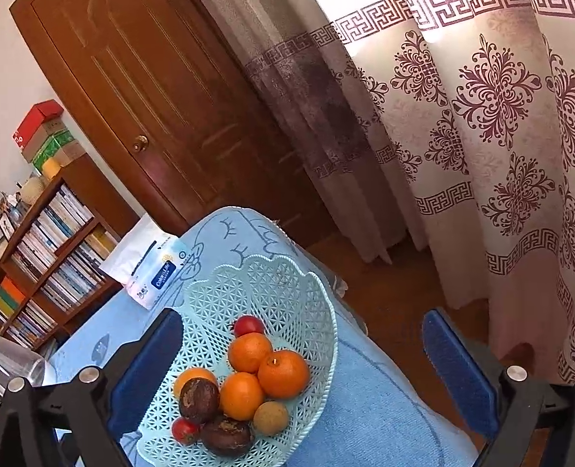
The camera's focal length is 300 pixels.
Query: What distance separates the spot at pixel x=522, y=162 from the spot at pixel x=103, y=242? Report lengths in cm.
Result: 146.9
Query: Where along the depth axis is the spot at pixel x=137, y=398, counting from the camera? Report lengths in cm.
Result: 7.2
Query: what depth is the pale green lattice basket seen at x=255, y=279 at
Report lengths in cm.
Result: 29.1
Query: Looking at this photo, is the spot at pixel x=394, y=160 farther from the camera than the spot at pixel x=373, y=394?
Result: Yep.
